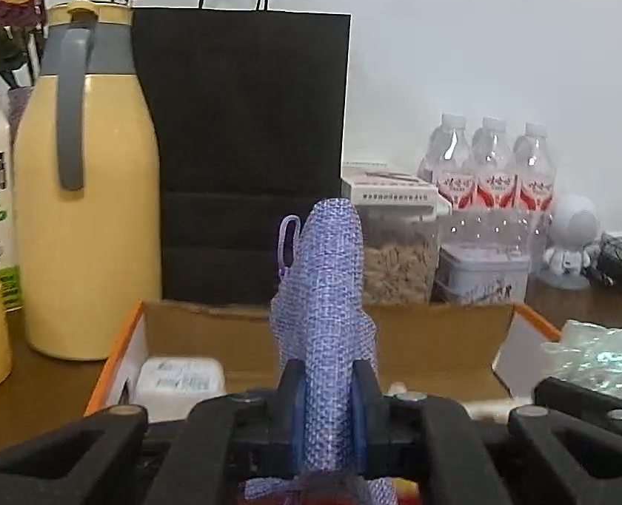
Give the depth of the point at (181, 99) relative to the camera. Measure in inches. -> Around 22.2 in
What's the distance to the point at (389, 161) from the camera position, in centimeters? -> Around 72.1 cm
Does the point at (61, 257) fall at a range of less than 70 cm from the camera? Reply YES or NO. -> YES
